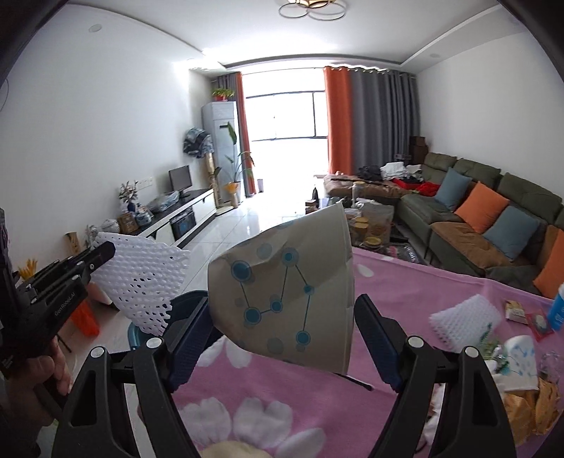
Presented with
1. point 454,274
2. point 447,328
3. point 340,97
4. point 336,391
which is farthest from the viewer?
point 340,97

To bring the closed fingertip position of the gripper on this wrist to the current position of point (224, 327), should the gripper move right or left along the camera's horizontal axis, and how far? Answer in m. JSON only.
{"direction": "left", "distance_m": 0.032}

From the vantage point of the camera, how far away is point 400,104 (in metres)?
2.69

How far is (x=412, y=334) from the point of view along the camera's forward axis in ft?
0.76

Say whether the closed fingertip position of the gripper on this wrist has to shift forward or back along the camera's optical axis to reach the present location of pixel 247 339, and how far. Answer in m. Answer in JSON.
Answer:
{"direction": "back", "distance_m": 0.030}

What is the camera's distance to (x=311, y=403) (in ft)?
0.56

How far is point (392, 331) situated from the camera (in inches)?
2.98

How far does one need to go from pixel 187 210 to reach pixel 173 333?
245.7 centimetres

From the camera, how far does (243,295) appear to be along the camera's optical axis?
0.345 feet

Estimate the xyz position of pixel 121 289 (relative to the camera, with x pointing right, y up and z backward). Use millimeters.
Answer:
(-167, -46, -172)

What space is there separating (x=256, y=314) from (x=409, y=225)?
220.0 centimetres

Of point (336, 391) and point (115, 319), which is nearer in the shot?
point (336, 391)

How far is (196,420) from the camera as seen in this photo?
15.0 cm

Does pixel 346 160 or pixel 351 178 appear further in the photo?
pixel 346 160

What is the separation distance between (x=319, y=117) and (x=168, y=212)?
3.40m

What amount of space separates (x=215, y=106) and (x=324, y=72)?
6.266ft

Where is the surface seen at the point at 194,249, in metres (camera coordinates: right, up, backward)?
(-0.954, -0.055, -2.180)

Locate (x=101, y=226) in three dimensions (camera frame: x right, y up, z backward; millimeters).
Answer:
(-1525, 154, -1329)

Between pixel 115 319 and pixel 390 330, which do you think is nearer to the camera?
pixel 390 330

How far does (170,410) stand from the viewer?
39 mm

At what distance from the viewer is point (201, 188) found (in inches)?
121.55

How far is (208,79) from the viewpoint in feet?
9.53

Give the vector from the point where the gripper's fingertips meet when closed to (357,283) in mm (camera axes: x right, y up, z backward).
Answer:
(121, -28, -210)

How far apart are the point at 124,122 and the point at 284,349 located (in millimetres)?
2481

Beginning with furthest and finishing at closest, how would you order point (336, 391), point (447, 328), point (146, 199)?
point (146, 199), point (447, 328), point (336, 391)

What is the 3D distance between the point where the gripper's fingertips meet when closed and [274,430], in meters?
0.14

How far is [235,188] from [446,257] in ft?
9.79
